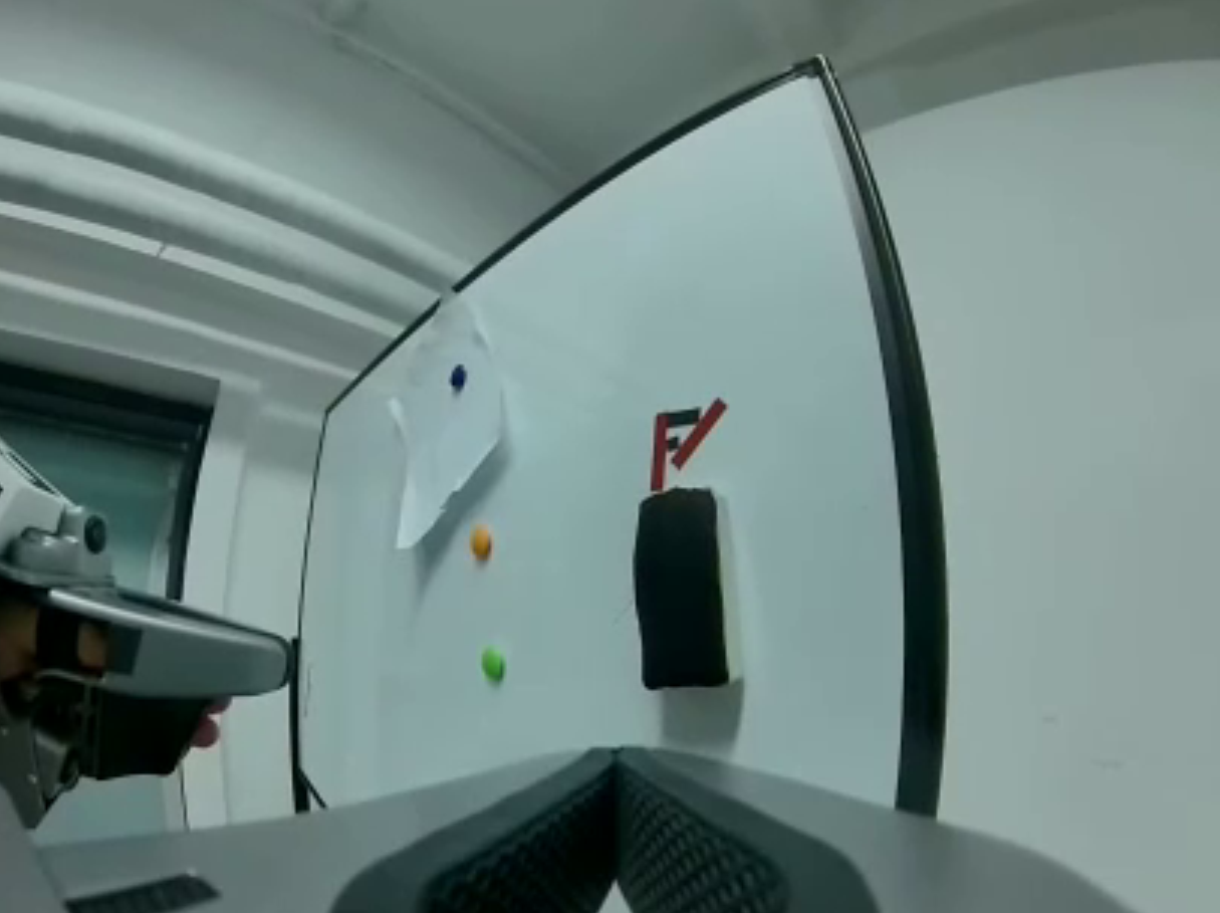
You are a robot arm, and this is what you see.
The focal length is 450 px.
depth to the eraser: 24.7 cm.
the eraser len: 11.4 cm.
